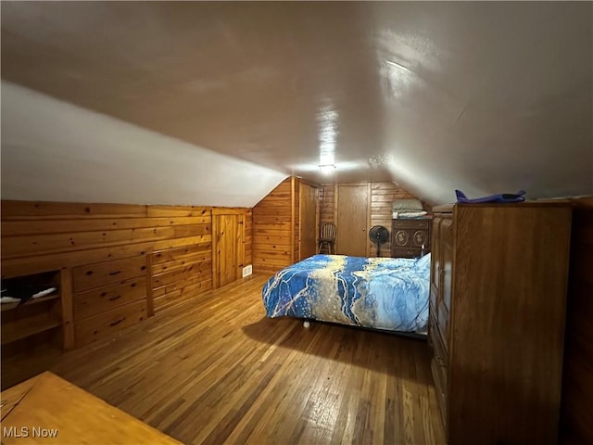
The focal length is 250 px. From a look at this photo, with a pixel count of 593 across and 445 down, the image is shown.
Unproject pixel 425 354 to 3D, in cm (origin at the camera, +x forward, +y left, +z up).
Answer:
(244, -125, -128)

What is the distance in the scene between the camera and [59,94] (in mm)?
1385

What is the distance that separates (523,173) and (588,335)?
92 centimetres

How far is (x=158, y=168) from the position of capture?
2592 millimetres

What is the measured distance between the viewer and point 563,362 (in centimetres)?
132

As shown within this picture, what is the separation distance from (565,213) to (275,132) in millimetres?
1930

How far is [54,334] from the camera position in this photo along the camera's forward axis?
246 centimetres

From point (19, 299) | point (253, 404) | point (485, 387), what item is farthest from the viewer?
point (19, 299)

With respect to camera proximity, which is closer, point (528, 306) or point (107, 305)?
point (528, 306)

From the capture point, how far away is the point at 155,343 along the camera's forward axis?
2.63m

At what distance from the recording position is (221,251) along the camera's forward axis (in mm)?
4531

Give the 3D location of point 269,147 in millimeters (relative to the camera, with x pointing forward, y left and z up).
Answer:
(2666, 290, 790)

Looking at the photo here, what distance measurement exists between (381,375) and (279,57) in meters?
2.41

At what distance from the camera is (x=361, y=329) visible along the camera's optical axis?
9.60 feet

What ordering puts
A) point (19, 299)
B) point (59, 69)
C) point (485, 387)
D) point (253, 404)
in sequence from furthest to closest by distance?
point (19, 299), point (253, 404), point (485, 387), point (59, 69)

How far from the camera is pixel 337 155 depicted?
9.96ft

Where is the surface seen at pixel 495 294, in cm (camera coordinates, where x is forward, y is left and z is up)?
(138, -109, -39)

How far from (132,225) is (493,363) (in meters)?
3.57

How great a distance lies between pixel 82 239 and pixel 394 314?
10.6 ft

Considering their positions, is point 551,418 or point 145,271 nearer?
point 551,418

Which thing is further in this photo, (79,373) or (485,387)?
(79,373)

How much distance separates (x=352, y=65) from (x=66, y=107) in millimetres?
1681

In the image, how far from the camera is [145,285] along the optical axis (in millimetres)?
3197
